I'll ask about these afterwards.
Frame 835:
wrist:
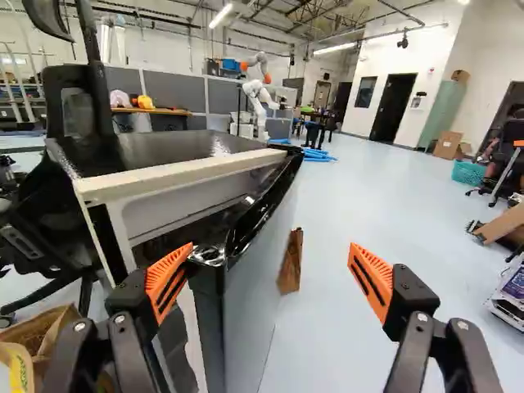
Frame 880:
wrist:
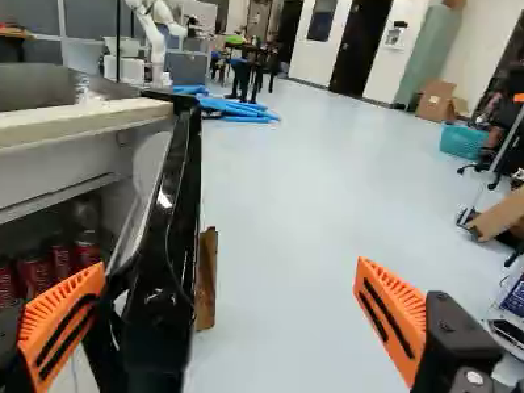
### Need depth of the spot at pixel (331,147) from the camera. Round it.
3.5 metres

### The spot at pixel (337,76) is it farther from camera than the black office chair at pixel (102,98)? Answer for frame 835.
Yes

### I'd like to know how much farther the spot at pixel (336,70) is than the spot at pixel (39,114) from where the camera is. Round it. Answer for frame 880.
6.9 metres

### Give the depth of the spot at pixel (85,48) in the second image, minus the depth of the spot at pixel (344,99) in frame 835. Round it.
-4.5 metres

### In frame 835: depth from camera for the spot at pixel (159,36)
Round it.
4.9 metres

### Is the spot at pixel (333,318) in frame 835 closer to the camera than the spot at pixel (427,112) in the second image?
Yes

